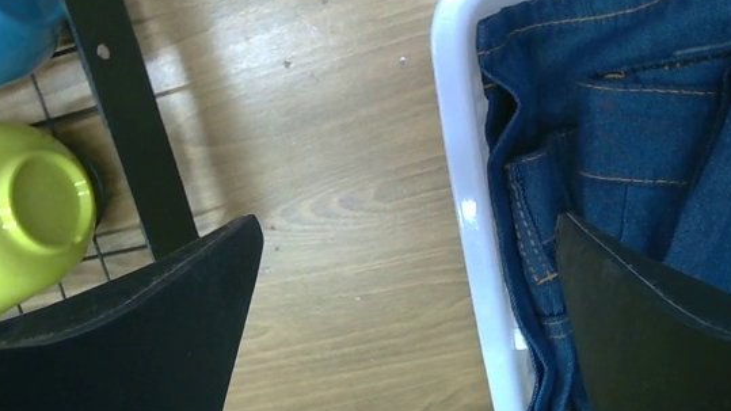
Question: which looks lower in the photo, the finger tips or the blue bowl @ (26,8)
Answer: The finger tips

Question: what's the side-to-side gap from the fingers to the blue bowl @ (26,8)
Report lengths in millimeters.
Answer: Left 193 millimeters

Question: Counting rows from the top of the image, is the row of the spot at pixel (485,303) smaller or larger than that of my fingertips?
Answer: Larger

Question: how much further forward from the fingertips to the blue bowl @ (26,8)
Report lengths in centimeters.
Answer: Approx. 14.7 centimeters

